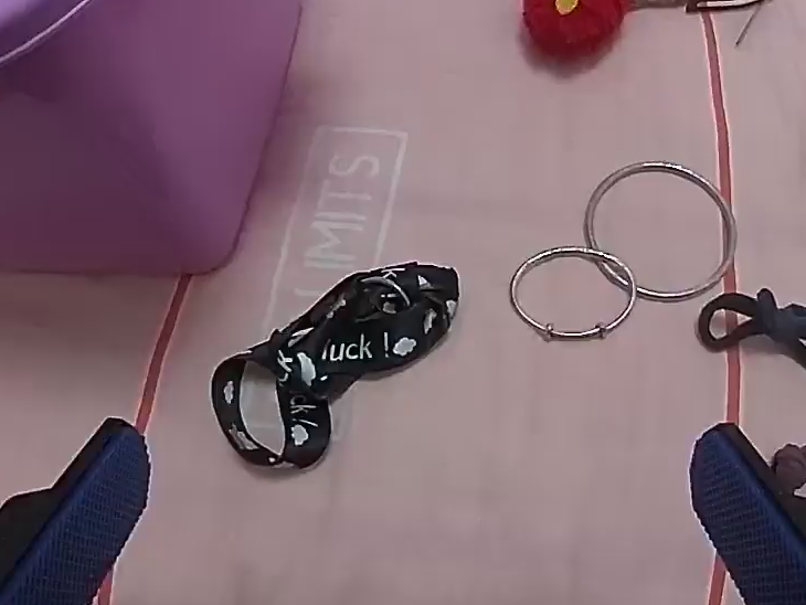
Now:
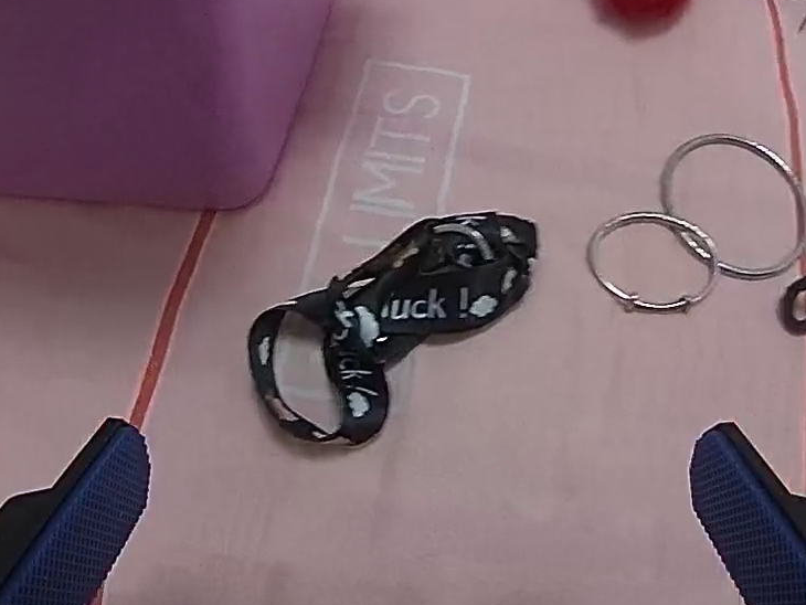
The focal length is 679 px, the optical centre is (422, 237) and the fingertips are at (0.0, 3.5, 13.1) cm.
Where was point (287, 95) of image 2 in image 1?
[243, 170]
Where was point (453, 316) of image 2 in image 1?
[379, 356]
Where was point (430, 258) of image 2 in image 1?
[361, 307]
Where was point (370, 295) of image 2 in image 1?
[310, 342]
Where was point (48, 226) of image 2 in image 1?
[59, 293]
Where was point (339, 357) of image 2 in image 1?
[290, 394]
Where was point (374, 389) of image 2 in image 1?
[316, 421]
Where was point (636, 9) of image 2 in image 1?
[562, 49]
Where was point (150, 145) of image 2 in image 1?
[124, 230]
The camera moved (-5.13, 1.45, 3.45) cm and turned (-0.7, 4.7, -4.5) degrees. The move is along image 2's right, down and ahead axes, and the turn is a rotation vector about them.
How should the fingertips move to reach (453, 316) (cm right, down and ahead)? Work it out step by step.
In image 1: (379, 356)
Lens distortion: small
Corrected for the turn = (379, 356) rotated by (0.7, -4.7, 4.5) degrees = (314, 343)
Parallax in x = 314 - 453 = -139 px
Pixels from centre = 314 - 422 = -108 px
Depth = (focal length * move right - pixels from centre * move ahead) / parallax = (679 * (-5.13) - (-108) * 3.45) / (-139) = (-3483.27 - (-372.6)) / (-139) = -3110.67 / (-139) = 22.4 cm
Right of the camera = (x - centre x) * depth / focal length = (453 - 422) * 22.4 / 679 = 1.0 cm
Down from the camera = (y - centre y) * depth / focal length = (316 - 237) * 22.4 / 679 = 2.6 cm
Offset = (right, down, depth) - fingertips = (1.0, 2.6, 22.4) - (0.0, 3.5, 13.1) = (1.0, -0.9, 9.3) cm
Is that point where the fingertips would close? no
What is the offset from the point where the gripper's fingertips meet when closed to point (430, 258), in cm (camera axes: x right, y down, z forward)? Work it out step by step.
In image 1: (361, 307)
Lens distortion: small
Corrected for the turn = (361, 307) rotated by (0.7, -4.7, 4.5) degrees = (299, 292)
Parallax in x = 299 - 430 = -131 px
Pixels from centre = 299 - 422 = -123 px
Depth = (focal length * move right - pixels from centre * move ahead) / parallax = (679 * (-5.13) - (-123) * 3.45) / (-131) = (-3483.27 - (-424.35)) / (-131) = -3058.92 / (-131) = 23.4 cm
Right of the camera = (x - centre x) * depth / focal length = (430 - 422) * 23.4 / 679 = 0.3 cm
Down from the camera = (y - centre y) * depth / focal length = (258 - 237) * 23.4 / 679 = 0.7 cm
Offset = (right, down, depth) - fingertips = (0.3, 0.7, 23.4) - (0.0, 3.5, 13.1) = (0.3, -2.8, 10.3) cm
Is that point where the fingertips would close? no
